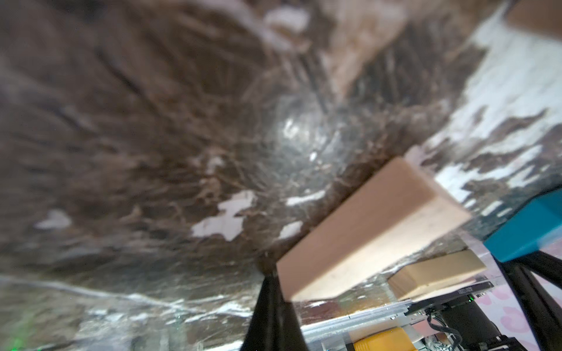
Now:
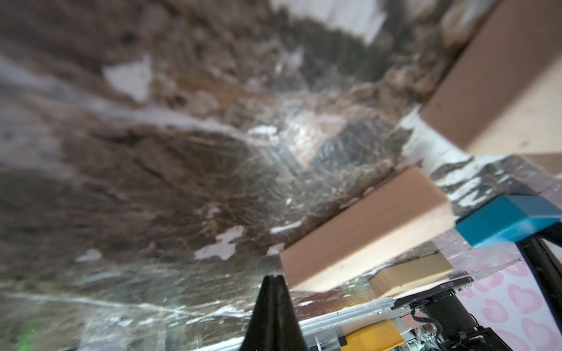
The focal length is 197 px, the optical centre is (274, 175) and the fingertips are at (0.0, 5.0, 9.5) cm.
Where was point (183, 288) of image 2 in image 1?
[180, 276]
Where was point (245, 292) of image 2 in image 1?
[252, 286]
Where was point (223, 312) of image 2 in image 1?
[226, 310]
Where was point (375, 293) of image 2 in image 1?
[395, 294]
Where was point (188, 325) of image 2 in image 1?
[188, 324]
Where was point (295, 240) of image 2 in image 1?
[315, 221]
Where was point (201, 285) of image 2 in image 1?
[201, 273]
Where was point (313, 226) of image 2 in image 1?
[337, 200]
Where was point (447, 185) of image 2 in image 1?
[503, 152]
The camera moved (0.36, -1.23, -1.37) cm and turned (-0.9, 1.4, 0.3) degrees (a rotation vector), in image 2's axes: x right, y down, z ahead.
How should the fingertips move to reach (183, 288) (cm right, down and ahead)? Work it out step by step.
Same point in image 1: (180, 276)
Lens distortion: small, but non-square pixels can throw off triangulation
Depth: about 8.6 cm
Right of the camera: about -3.9 cm
Down from the camera: about 4.6 cm
From the fingertips = (right, down, depth) - fingertips = (-3.9, 4.6, 8.6) - (0.0, 5.0, 9.5) = (-3.9, -0.4, -0.9) cm
Would the fingertips close on that exact spot? maybe
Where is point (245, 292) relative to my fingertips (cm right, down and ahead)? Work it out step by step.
Same point in image 1: (252, 286)
Lens distortion: small, but non-square pixels can throw off triangulation
Depth: about 11.1 cm
Right of the camera: about -1.7 cm
Down from the camera: about 6.2 cm
From the fingertips = (right, down, depth) - fingertips = (-1.7, 6.2, 11.1) - (0.0, 5.0, 9.5) = (-1.7, 1.2, 1.6) cm
Would the fingertips close on that exact spot? maybe
